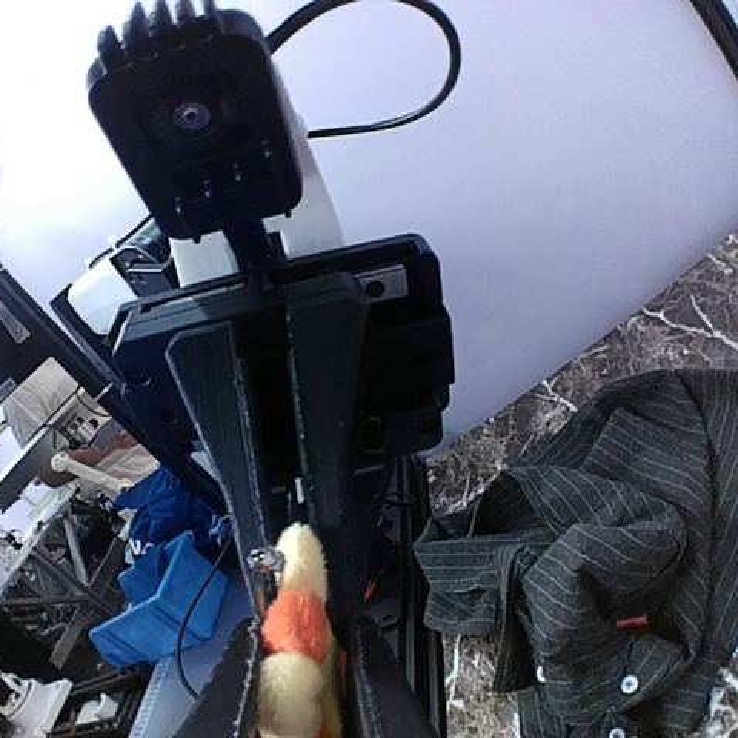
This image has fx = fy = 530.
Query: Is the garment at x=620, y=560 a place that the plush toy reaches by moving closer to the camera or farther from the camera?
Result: Farther
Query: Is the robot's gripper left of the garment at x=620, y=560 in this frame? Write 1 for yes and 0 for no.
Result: 1
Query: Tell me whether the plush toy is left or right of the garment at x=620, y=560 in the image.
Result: Left
